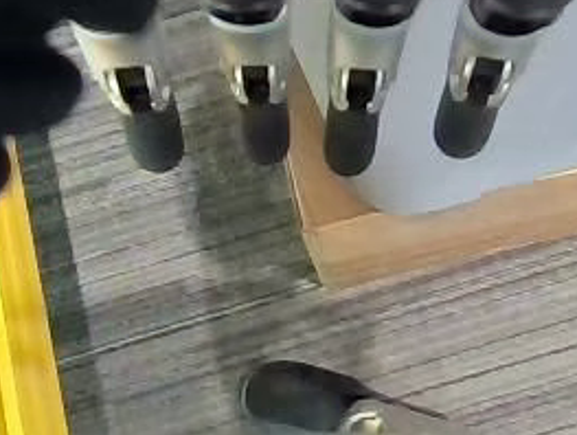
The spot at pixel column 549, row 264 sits 66.3 centimetres from the camera.
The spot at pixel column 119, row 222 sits 69.7 centimetres from the camera.
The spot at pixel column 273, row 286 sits 67.4 centimetres from the camera.
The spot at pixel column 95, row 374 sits 66.0 centimetres from the camera.
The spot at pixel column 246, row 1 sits 15.0 centimetres from the camera.
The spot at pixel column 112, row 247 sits 69.2 centimetres from the camera.
